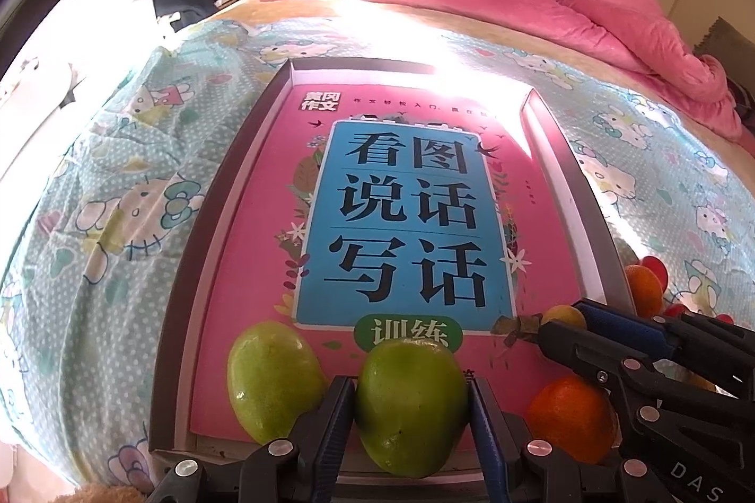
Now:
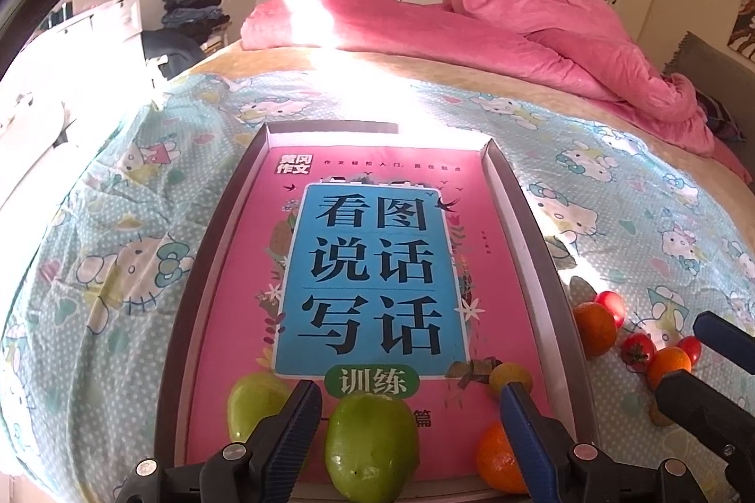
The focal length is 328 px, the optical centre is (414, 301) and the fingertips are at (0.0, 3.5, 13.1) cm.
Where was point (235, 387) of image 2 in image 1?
[247, 337]
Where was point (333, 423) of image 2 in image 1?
[364, 380]
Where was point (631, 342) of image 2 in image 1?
[673, 311]
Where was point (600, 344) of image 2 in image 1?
[649, 308]
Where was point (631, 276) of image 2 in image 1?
[669, 246]
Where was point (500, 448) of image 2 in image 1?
[558, 412]
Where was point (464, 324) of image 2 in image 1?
[510, 275]
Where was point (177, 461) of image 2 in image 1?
[178, 427]
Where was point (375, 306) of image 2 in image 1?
[413, 250]
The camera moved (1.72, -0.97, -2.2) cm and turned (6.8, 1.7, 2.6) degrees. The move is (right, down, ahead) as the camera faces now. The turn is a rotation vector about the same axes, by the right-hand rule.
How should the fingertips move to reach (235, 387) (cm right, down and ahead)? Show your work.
Same point in image 1: (247, 337)
Lens distortion: too large to triangulate
Depth by eye ≈ 12.8 cm
Right of the camera ≈ -8.0 cm
Down from the camera ≈ 3.9 cm
Offset = (right, down, depth) − fingertips = (-8.0, 3.9, 12.8) − (0.0, 3.5, 13.1) = (-8.0, 0.4, -0.3) cm
Would the fingertips close on that exact spot? no
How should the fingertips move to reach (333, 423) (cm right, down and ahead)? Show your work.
Same point in image 1: (364, 380)
Lens distortion: too large to triangulate
Depth by eye ≈ 13.1 cm
Right of the camera ≈ -3.5 cm
Down from the camera ≈ 5.2 cm
Offset = (right, down, depth) − fingertips = (-3.5, 5.2, 13.1) − (0.0, 3.5, 13.1) = (-3.5, 1.7, 0.0) cm
Would the fingertips close on that exact spot? maybe
